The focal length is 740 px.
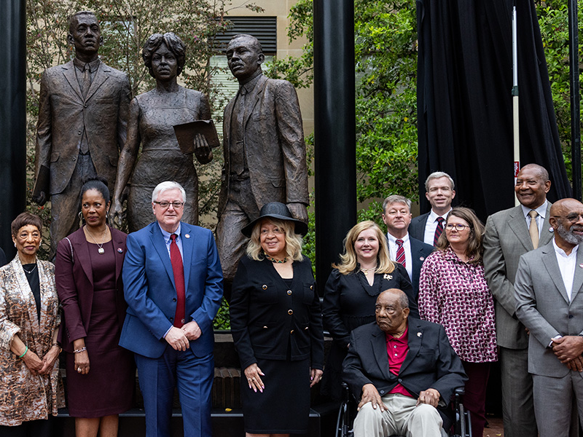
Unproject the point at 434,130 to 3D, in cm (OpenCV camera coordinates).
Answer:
(118, -72, 610)

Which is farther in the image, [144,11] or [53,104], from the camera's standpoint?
[144,11]

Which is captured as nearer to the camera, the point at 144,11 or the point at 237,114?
the point at 237,114

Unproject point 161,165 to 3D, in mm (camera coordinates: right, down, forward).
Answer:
(-1029, -418, 5882)

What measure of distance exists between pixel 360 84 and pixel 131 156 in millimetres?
6251

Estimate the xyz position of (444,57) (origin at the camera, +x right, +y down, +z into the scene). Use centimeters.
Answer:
(125, -132, 608)

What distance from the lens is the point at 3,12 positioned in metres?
6.14

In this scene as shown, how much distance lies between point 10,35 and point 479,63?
3.86m

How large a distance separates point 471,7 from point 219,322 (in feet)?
13.3

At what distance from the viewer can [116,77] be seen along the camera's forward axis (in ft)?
19.9

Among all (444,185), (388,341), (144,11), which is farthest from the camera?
(144,11)

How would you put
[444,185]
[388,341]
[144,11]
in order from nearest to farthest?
[388,341]
[444,185]
[144,11]

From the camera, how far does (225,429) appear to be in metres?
5.11

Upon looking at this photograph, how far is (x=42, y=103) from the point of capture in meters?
6.01

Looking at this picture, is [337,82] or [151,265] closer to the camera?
[151,265]

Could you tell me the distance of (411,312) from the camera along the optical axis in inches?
186

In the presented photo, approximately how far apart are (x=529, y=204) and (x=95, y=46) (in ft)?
11.7

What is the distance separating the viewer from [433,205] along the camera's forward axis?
563cm

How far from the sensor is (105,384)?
473 centimetres

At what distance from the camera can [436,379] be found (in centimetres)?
445

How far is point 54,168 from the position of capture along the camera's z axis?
598 cm

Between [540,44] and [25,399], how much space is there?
4735mm

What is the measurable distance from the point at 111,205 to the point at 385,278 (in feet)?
7.77
